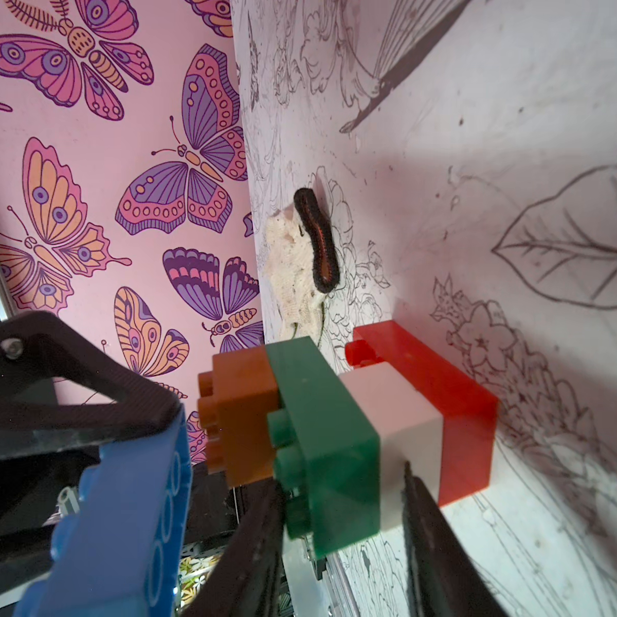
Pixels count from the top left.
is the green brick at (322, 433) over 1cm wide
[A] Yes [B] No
[A] Yes
